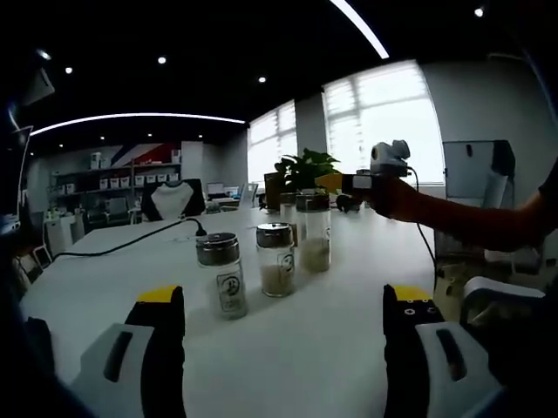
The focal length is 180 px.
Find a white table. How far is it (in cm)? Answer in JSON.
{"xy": [289, 348], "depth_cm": 12.2}
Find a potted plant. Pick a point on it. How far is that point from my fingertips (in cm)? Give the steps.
Where the fingertips would meet: at (281, 278), depth: about 12.4 cm
Potted plant: at (305, 171), depth: about 101.2 cm
Ahead = object depth - fingertip depth = 101.2 - 12.4 = 88.8 cm
Right of the fingertips: about 11.8 cm
Down from the fingertips: about -25.8 cm
Distance = sqrt(ahead^2 + right^2 + down^2) = sqrt(88.8^2 + 11.8^2 + (-25.8)^2) = 93.2 cm
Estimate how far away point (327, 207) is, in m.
0.28
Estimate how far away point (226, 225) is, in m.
0.74
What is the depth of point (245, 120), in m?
3.90
